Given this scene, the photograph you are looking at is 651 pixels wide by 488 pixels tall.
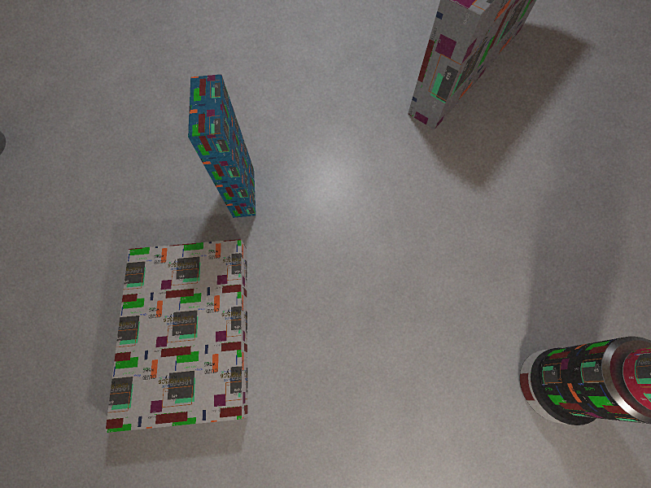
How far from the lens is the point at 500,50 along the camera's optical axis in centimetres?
65.2

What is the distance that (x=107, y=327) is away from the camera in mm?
480

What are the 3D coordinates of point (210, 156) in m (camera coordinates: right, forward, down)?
(-0.129, 0.399, -0.098)

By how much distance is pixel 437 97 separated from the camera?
54.5 cm

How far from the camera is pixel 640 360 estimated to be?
30.0 cm

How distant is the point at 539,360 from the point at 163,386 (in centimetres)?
44.8

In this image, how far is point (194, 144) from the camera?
0.378m

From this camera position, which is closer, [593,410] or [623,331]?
[593,410]

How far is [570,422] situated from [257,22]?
819mm

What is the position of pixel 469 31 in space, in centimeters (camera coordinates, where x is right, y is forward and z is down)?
(17.8, 43.8, -26.2)

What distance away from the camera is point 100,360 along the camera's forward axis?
46.3cm

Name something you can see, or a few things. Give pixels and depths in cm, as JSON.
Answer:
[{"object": "box", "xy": [221, 144], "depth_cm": 38.3}, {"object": "book", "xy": [181, 337], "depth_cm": 43.9}, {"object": "can", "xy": [594, 380], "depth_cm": 33.0}]

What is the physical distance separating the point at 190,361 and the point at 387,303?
0.862 feet

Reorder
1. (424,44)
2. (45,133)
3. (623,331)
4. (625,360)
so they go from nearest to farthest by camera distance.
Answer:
(625,360), (623,331), (45,133), (424,44)

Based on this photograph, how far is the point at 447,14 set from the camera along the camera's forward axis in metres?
0.440

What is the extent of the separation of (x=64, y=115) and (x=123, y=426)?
1.743ft

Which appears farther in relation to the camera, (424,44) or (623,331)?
(424,44)

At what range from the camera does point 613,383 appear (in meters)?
0.313
